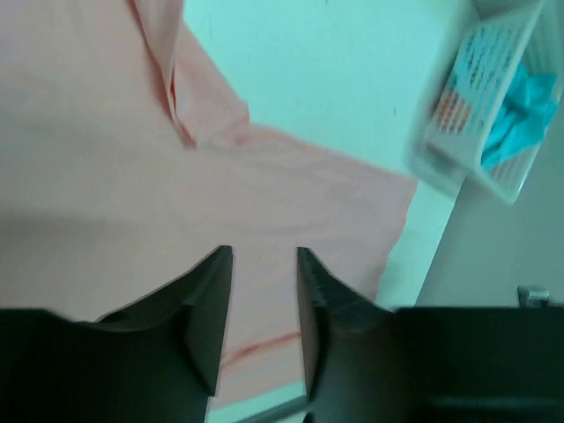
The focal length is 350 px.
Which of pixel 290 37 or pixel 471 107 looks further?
pixel 471 107

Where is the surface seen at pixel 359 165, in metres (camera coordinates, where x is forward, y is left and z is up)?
(0.474, -0.116, 0.068)

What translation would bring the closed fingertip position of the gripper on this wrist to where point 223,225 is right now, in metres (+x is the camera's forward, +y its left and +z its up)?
(0.197, 0.046, 0.007)

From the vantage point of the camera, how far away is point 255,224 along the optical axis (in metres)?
0.375

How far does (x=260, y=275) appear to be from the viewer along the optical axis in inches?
16.05

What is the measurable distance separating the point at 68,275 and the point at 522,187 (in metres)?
0.816

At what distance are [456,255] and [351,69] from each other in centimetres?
56.7

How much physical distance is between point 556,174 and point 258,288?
0.652 metres

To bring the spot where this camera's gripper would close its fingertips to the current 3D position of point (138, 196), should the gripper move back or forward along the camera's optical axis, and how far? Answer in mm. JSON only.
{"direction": "forward", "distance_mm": 128}

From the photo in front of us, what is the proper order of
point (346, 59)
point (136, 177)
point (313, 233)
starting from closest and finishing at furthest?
1. point (136, 177)
2. point (346, 59)
3. point (313, 233)

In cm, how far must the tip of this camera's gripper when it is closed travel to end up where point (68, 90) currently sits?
17.7

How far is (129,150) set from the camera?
261 mm

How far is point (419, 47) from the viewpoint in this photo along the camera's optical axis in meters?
0.483

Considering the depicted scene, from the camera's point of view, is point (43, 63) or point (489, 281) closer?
point (43, 63)

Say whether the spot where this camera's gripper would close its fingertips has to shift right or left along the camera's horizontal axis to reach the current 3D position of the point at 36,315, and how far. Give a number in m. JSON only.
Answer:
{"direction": "left", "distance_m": 0.019}

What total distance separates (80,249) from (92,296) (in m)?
0.044

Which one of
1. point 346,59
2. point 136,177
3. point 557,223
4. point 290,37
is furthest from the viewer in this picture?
point 557,223

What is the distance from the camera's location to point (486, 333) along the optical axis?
0.032m

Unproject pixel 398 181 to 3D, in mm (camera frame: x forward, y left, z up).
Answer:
(565, -202, 54)

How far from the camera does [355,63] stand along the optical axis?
0.402 metres

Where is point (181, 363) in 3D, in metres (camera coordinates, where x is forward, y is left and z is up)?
(0.070, 0.019, -0.030)

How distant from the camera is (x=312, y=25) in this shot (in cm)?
34.0

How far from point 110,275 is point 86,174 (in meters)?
0.087

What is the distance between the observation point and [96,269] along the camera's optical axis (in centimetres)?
27.4

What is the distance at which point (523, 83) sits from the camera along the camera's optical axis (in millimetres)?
591

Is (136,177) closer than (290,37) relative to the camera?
Yes

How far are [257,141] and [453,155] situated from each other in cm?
36.5
